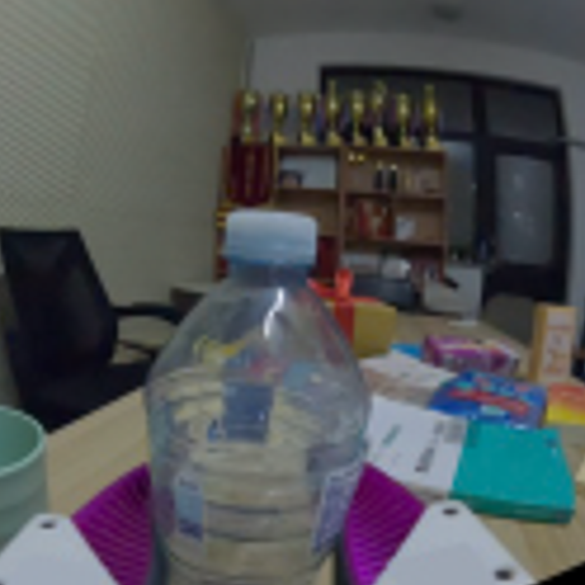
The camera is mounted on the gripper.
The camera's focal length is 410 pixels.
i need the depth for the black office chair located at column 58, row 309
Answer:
1.32 metres
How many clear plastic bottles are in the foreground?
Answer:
Just one
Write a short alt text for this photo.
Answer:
A gripper's view of a plastic bottle at a table in an office.
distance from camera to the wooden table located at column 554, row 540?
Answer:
0.24 metres
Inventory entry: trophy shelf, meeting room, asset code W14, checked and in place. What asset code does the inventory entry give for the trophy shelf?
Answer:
W14
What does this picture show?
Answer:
A clear plastic bottle stands close to the camera between purple gripper fingers, with a cluttered wooden table, a black office chair and a shelf topped with trophies behind it.
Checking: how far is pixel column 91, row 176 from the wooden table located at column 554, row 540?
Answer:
2.19 metres
